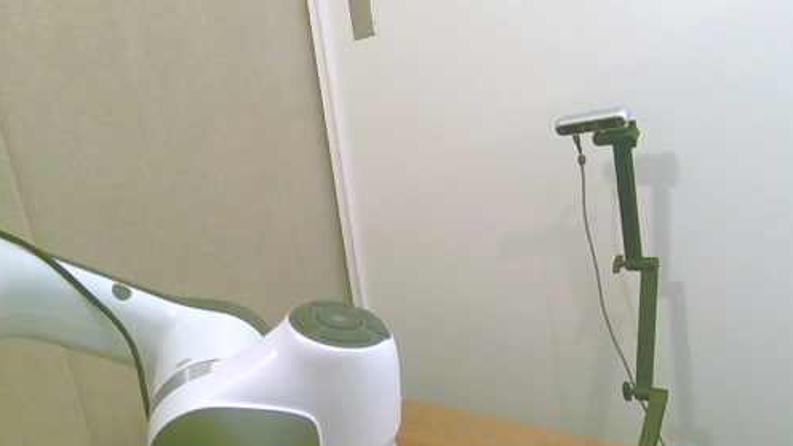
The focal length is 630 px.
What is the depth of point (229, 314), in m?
0.50
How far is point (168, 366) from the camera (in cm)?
44.8
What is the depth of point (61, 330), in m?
0.45
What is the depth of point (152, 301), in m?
0.48
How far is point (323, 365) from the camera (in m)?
0.40
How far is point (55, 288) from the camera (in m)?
0.43
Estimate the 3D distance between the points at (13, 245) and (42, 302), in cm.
4.3
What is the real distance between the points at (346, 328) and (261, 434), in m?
0.09
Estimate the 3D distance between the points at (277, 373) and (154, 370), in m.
0.13
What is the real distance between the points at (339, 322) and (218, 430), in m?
0.10
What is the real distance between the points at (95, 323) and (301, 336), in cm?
16.4
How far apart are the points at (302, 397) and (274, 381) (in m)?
0.02
